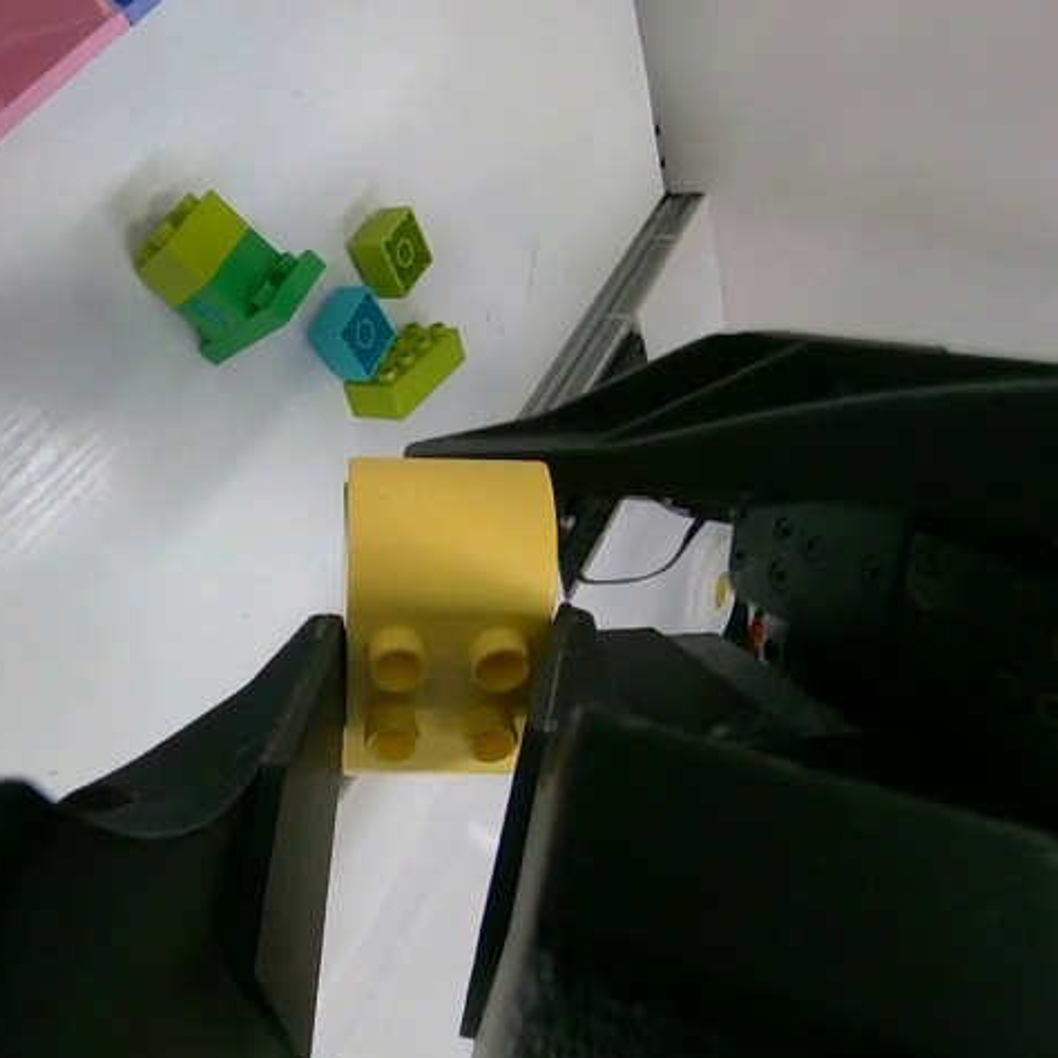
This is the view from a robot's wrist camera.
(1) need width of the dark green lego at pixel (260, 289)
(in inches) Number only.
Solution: 1.3
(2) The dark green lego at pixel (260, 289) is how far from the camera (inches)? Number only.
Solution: 13.0
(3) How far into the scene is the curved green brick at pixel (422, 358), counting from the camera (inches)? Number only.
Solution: 17.3
